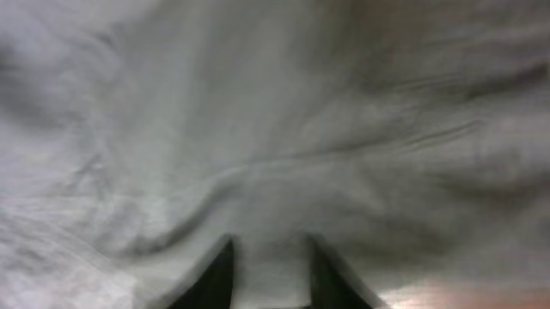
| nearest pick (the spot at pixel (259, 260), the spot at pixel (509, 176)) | The spot at pixel (509, 176) |
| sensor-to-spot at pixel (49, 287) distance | 27.7 cm |
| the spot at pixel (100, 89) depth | 17.5 cm |
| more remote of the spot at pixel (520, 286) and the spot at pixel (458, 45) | The spot at pixel (520, 286) |
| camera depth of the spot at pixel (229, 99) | 15.5 cm |
